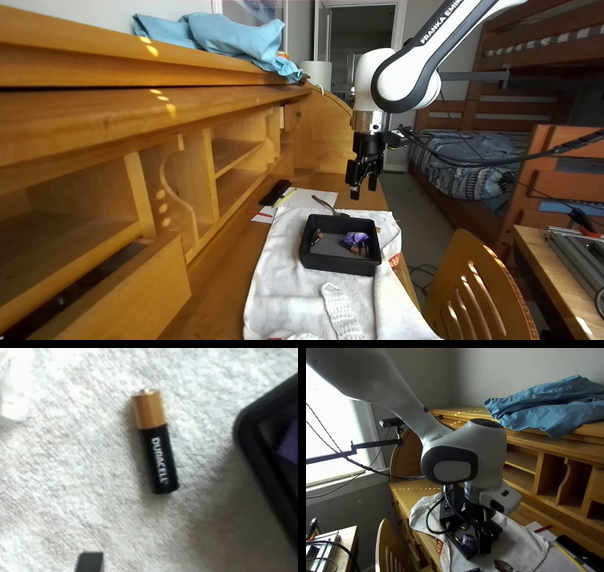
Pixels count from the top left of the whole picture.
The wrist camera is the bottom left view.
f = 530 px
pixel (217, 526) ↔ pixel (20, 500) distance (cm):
9.9
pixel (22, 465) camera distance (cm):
24.9
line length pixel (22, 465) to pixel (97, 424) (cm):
4.0
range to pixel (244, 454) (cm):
20.7
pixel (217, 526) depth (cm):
26.6
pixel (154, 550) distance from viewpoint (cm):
26.7
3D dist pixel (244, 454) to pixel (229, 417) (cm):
5.0
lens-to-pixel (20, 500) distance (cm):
25.5
